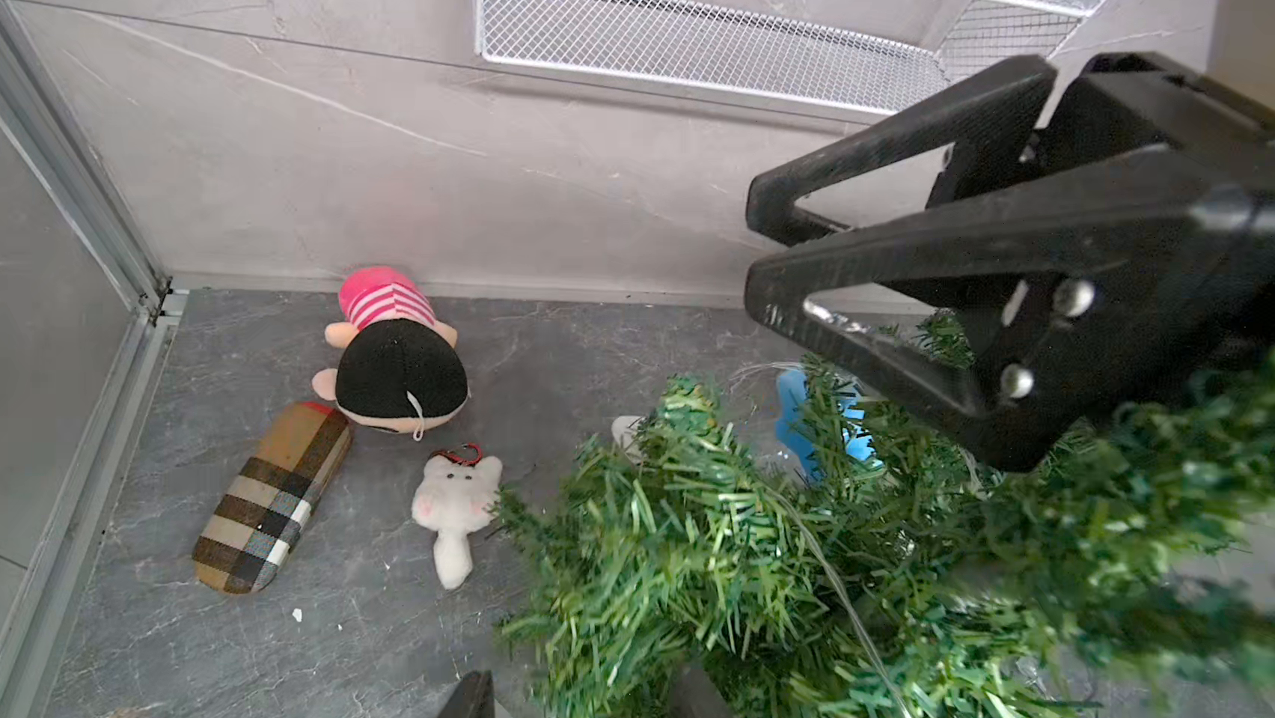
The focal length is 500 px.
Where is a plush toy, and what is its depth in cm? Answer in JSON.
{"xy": [396, 384], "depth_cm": 43.1}
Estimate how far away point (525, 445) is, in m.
0.511
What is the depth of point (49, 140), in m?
0.421
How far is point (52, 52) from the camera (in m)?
0.400
